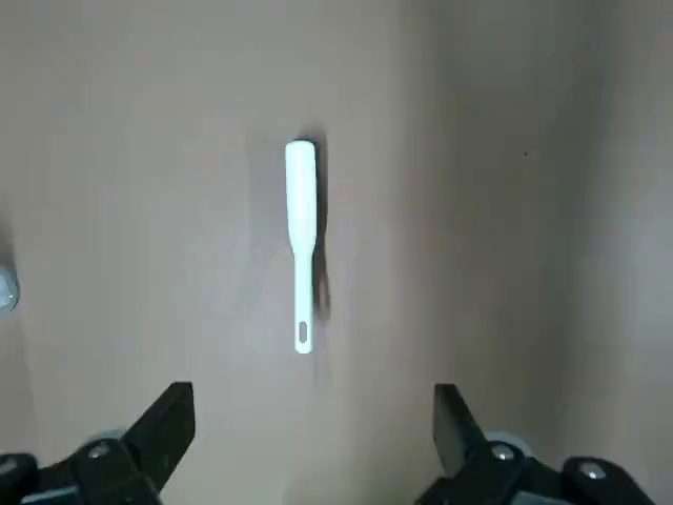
(1) What's the camera depth reading for the brush seen at (302,242)?
Solution: About 54.5 centimeters.
(2) The spot at (454,78) and the spot at (417,479): which of them is farther from the lens?
Solution: The spot at (417,479).
(3) I'm wondering how far the spot at (231,250) is from the brush seen at (302,242).
Solution: About 12.1 centimeters.
(4) Give me the depth of the spot at (231,250).
Solution: About 59.8 centimeters.
(5) How much distance separates the camera from the spot at (151,106)?
Solution: About 56.9 centimeters.
(6) What distance separates the spot at (144,106) from the camera?
Solution: About 57.0 centimeters.
(7) Compute the norm of the vector from the spot at (497,125) to the spot at (144,106).
Solution: About 49.3 centimeters.
(8) Determine the distance from the spot at (417,479) to the spot at (454,78).
Solution: About 60.5 centimeters.
